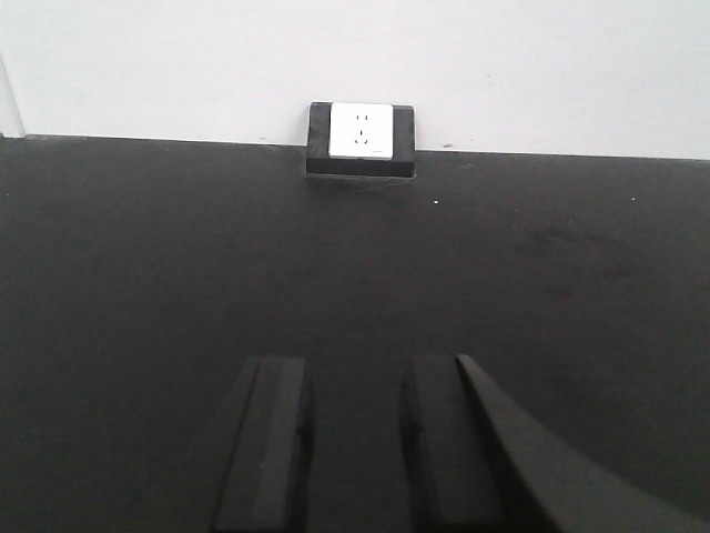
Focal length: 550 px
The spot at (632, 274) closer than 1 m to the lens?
yes
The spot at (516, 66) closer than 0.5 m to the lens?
no
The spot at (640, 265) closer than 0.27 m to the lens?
no
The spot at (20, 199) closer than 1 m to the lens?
yes
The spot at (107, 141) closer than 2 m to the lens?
yes
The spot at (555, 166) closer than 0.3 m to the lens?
no
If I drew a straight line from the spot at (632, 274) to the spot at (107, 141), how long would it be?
0.715 m
